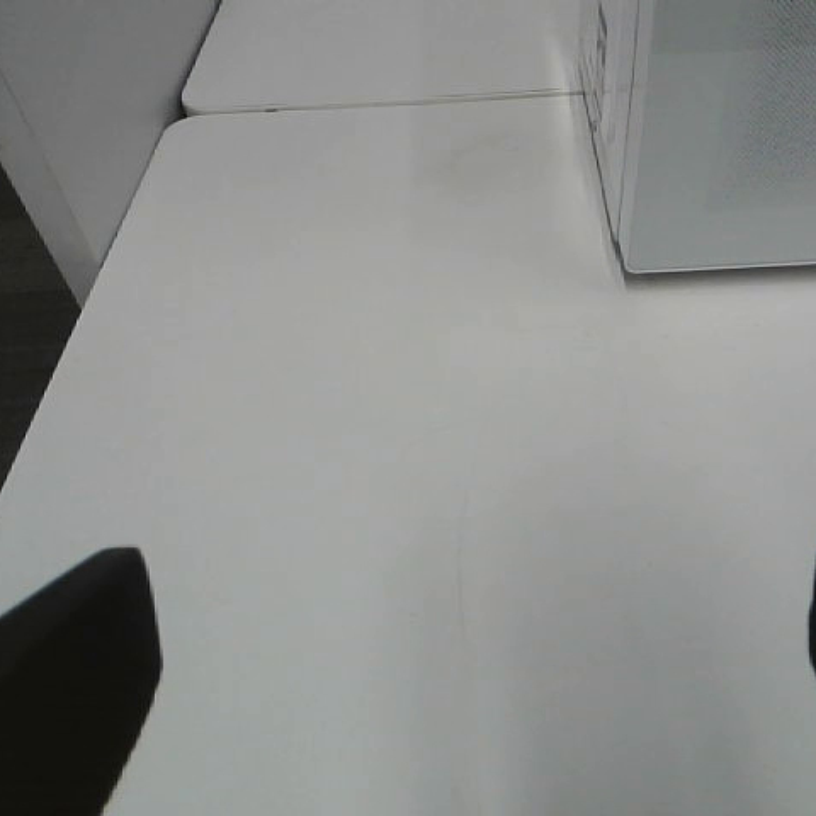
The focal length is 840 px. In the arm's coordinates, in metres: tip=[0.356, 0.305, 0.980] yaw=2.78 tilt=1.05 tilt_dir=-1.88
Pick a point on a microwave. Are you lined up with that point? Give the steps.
Microwave: at (770, 131)
Spot straight below the gripper: below the picture
Offset right in the picture ≈ 0.156 m
Offset up in the picture ≈ 0.349 m
Picture right, in the arm's axes = (cos(yaw), sin(yaw)) = (cos(2.78), sin(2.78)) = (-0.935, 0.354)
Picture up, in the arm's axes = (-sin(yaw), cos(yaw)) = (-0.354, -0.935)
Move = offset right × picture right + offset up × picture up = 0.156 × (-0.935, 0.354) + 0.349 × (-0.354, -0.935) = (-0.269, -0.271) m
Goal = tip + move = (0.356, 0.305) + (-0.269, -0.271) = (0.087, 0.034) m
Length of the move = √((-0.269)² + (-0.271)²) = 0.382 m
Lined up (within 0.02 m)? 0.382 ≥ 0.02, so no
